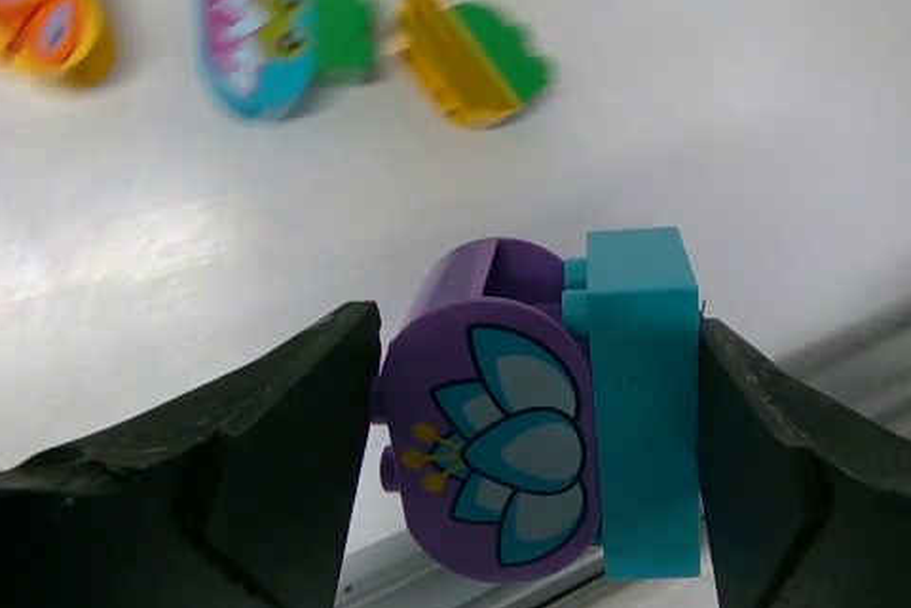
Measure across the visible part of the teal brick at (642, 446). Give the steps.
Physical span ≈ 6.8 cm
Opposite edges: (630, 231), (650, 578)
Apparent span = sqrt((650 - 630)^2 + (578 - 231)^2) = 348 px
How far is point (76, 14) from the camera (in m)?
0.244
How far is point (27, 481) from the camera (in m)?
0.060
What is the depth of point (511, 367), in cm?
13.2
